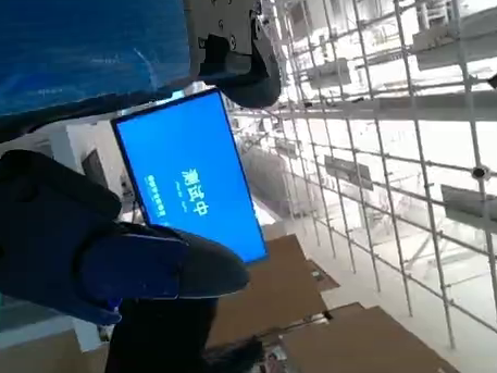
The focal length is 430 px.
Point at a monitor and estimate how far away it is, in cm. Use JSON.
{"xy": [177, 145], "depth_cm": 142.2}
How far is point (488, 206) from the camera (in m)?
3.134
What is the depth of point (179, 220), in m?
1.456
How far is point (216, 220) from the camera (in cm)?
147.9
